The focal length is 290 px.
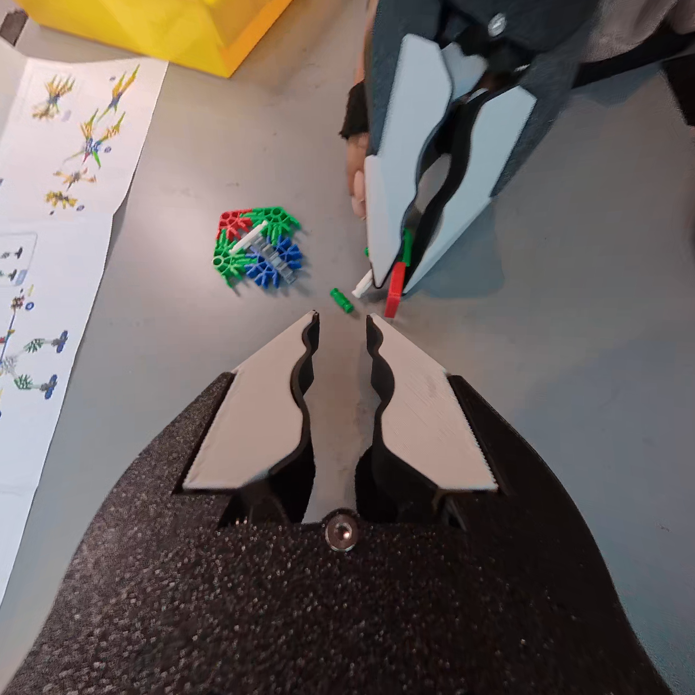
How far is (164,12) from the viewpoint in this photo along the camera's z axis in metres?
0.22

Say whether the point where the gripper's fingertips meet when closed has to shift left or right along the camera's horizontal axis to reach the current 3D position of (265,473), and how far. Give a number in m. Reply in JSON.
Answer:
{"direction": "left", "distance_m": 0.018}

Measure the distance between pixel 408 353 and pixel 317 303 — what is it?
97 millimetres

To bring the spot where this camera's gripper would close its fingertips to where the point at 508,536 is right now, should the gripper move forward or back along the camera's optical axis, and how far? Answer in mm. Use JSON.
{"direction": "back", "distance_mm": 97}

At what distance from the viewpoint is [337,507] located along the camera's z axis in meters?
0.15

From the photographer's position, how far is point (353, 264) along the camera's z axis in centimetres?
19.4

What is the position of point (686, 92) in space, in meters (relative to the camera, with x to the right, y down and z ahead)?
(0.242, -0.182, 0.208)

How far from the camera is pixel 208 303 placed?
19.8cm

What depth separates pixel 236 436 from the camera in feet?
0.24

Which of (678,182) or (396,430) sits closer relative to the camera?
(396,430)

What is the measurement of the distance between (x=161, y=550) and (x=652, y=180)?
29.9 centimetres

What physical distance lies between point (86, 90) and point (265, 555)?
429 mm

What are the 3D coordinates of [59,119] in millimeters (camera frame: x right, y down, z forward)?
(-266, -210, 269)

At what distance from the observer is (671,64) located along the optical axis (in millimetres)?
211

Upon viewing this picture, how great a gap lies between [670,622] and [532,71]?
0.796 ft

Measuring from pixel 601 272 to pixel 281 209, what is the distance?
0.675ft

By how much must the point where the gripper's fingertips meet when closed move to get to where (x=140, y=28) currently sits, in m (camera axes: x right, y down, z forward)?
(-0.179, -0.260, 0.099)

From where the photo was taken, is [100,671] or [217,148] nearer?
[100,671]

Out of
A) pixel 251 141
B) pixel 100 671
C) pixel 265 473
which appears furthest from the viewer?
pixel 251 141

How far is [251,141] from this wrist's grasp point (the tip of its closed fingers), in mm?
189

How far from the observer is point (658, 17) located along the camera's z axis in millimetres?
175

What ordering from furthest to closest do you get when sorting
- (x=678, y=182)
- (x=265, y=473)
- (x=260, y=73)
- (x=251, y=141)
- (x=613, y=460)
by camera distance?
(x=260, y=73) → (x=251, y=141) → (x=678, y=182) → (x=613, y=460) → (x=265, y=473)

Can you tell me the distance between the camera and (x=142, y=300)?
204 millimetres

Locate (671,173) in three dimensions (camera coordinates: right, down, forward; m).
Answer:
(0.206, -0.110, 0.185)

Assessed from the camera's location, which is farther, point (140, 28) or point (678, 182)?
point (140, 28)

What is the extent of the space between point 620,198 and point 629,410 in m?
0.13

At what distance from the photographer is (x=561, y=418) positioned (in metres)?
0.15
